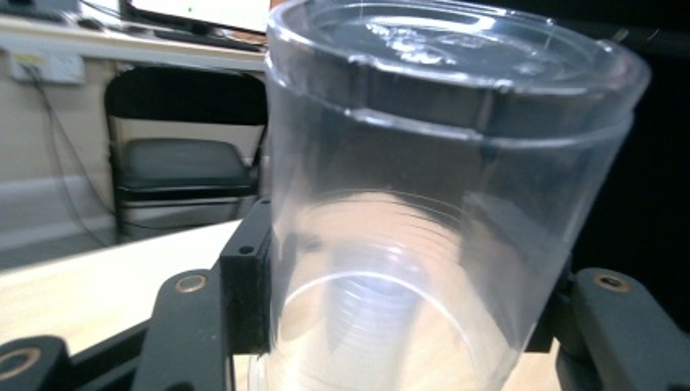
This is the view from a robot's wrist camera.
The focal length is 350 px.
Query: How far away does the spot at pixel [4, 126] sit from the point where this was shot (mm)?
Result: approximately 1072 millimetres
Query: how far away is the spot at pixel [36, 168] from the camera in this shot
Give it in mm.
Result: approximately 1171 millimetres
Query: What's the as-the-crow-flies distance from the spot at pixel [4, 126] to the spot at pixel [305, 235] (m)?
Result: approximately 1.458 metres
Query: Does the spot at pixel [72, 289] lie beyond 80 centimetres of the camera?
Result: nope
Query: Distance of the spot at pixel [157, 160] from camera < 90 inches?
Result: yep
